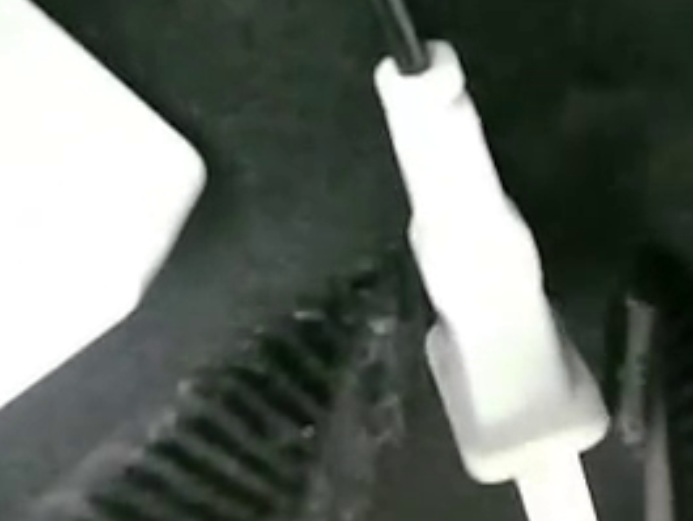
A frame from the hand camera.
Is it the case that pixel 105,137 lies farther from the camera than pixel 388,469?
no

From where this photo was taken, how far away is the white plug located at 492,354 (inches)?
5 inches

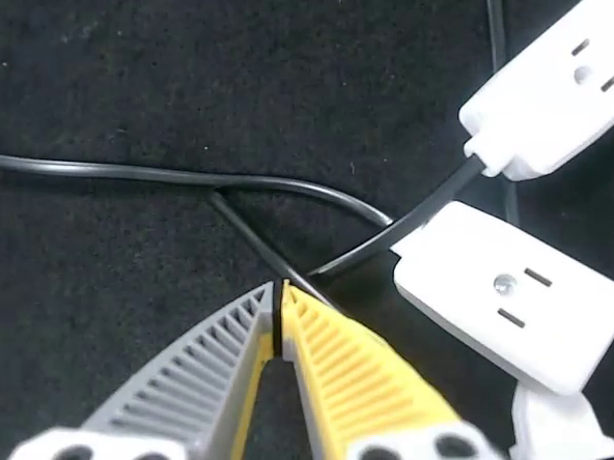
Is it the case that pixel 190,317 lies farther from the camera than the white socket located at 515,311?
yes

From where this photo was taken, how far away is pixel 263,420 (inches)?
5 inches

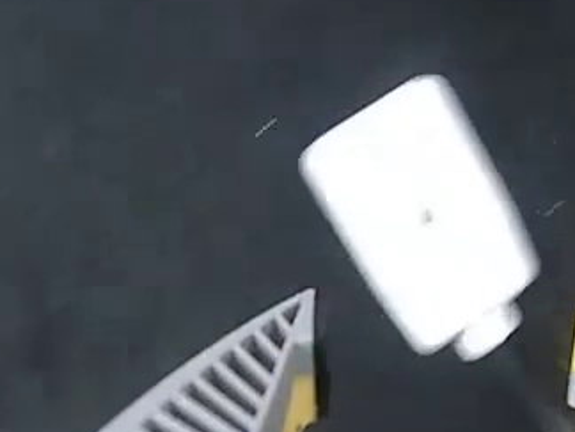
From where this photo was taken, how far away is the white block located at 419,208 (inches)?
7 inches

